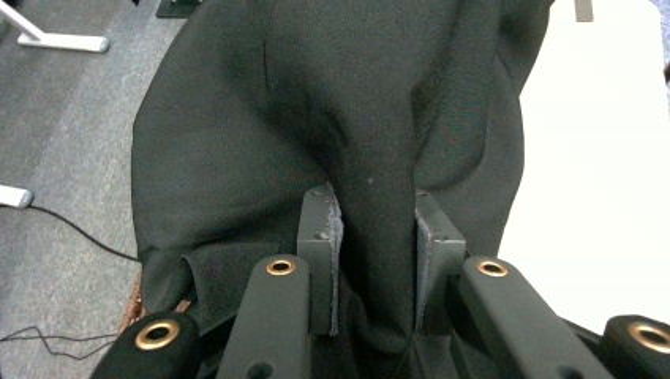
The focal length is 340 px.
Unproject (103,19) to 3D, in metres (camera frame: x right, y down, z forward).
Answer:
(-1.125, -0.827, 1.652)

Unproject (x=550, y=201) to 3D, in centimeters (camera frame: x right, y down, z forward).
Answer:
(24.2, 1.3, 38.3)

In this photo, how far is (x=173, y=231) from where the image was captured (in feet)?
0.36

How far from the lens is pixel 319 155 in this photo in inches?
3.76

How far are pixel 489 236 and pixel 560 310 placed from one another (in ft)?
1.05

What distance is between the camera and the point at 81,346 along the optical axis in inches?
43.80

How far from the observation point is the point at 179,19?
1.55 meters

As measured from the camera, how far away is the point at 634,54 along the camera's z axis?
0.42 meters

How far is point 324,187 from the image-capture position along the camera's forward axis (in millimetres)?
98

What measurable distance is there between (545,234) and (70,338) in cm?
141.6

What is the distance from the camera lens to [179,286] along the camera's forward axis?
4.25 inches

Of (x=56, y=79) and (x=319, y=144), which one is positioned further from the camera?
(x=56, y=79)

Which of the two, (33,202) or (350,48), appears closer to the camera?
(350,48)

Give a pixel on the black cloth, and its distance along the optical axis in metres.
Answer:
(372, 119), 0.082 metres

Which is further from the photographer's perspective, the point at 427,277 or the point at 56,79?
the point at 56,79

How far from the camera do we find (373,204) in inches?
3.30

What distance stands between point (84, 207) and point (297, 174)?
5.002 ft

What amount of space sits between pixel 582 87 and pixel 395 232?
46.3cm
